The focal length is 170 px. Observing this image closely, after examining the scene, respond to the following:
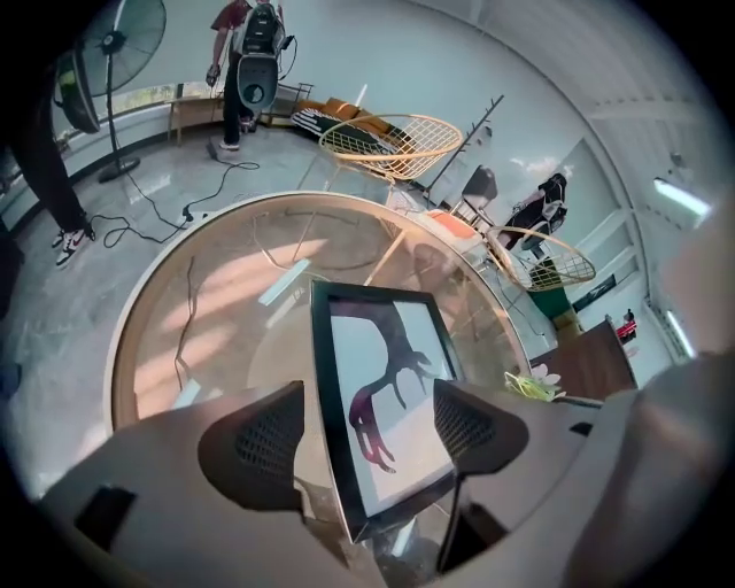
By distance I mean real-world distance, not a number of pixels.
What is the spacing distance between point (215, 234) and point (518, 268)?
3.671 ft

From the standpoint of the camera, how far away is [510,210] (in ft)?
6.84

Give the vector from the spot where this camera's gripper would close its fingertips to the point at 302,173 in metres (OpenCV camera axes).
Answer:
(-0.568, -1.056, 1.108)

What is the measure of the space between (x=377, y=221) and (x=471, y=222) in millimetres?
2638

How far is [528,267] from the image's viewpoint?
2151 millimetres

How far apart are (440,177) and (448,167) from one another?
0.18 meters

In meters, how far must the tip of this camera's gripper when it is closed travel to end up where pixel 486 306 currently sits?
0.39

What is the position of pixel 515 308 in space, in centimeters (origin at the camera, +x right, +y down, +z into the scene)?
(173.7, 16.8, 172.0)

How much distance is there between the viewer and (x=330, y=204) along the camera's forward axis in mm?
295

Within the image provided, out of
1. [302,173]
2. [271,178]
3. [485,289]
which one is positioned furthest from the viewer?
[302,173]

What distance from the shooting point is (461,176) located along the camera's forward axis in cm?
199.0

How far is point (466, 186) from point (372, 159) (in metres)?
1.76

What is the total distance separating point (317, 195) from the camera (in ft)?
0.88

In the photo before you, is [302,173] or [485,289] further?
[302,173]

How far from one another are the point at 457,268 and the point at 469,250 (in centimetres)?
61.3

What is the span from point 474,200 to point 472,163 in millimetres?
979

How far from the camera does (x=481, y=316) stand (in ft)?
1.27

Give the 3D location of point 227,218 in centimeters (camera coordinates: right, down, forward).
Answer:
(-17.9, -9.6, 17.2)

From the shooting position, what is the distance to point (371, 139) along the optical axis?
1.74 meters

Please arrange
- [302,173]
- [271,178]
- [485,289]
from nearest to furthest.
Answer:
[485,289] < [271,178] < [302,173]

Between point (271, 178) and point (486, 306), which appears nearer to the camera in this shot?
point (486, 306)

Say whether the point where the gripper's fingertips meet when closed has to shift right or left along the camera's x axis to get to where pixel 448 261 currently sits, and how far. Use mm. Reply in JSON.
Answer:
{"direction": "right", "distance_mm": 182}

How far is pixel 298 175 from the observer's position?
3.882ft

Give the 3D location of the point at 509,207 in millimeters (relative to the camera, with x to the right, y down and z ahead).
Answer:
(2128, -1335, 2063)

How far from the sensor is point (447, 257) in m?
0.39

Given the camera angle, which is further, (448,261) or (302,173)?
(302,173)
